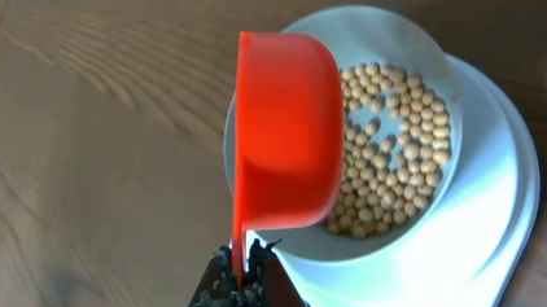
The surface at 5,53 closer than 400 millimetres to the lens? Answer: No
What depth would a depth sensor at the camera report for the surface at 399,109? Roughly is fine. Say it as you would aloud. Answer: Two hundred twenty millimetres
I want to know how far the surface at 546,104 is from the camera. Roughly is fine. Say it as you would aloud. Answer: Two hundred twenty-four millimetres
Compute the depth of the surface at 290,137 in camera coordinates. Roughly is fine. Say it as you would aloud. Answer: One hundred two millimetres
